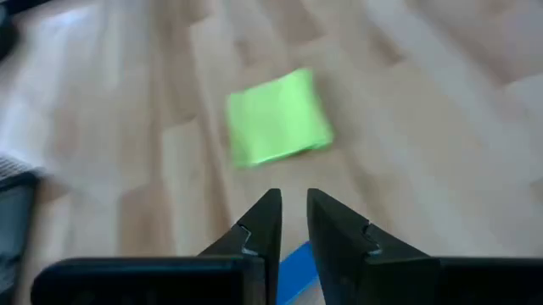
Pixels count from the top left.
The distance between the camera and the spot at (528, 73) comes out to 22 centimeters.
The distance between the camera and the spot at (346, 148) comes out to 22 centimeters.
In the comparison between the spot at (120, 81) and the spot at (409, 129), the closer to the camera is the spot at (409, 129).
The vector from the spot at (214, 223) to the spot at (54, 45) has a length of 37 centimeters.
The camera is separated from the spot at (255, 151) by 23 centimeters.
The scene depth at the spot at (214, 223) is 20 centimeters.
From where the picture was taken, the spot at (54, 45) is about 38 centimeters away.
